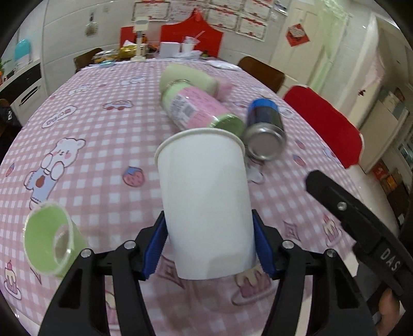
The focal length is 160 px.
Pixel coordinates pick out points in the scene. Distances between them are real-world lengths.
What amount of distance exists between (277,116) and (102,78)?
1.699ft

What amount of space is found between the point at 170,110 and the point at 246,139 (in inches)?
4.47

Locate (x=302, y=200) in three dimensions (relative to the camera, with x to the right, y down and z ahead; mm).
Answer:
(139, 41, 200)

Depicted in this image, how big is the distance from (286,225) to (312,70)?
224.6 centimetres

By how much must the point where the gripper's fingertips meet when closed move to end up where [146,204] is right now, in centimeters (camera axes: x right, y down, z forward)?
(-6.2, -0.2, 2.1)

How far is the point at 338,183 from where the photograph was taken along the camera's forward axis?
0.833 feet

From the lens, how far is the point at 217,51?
0.852 meters

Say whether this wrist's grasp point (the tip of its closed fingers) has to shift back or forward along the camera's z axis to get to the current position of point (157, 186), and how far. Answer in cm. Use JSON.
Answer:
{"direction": "forward", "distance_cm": 3.8}

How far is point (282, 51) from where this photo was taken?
153.4cm

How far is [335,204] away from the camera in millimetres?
72

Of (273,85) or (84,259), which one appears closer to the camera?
(84,259)

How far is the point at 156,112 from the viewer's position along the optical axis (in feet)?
0.869

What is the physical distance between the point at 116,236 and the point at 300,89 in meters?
0.791

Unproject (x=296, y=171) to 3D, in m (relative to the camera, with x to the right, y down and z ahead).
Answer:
(0.150, -0.003, 0.240)

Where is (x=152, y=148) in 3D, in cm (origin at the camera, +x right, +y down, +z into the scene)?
(-7.5, -3.3, 20.5)

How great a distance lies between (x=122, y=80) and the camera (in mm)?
347

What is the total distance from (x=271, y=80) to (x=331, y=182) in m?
0.813

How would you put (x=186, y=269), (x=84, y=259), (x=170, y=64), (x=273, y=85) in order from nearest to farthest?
(x=84, y=259) → (x=186, y=269) → (x=170, y=64) → (x=273, y=85)

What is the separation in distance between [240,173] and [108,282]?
141mm

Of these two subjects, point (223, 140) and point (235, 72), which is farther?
point (235, 72)

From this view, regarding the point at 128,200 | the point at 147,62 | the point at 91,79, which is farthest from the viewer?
the point at 147,62

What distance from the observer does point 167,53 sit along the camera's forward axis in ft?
2.097

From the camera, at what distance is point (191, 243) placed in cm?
7.8

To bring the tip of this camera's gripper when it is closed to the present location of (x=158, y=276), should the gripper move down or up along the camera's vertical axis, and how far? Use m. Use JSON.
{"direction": "down", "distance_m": 0.053}

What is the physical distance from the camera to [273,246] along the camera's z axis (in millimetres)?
73

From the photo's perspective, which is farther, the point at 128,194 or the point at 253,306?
the point at 128,194

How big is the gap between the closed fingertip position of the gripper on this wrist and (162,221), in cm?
4.4
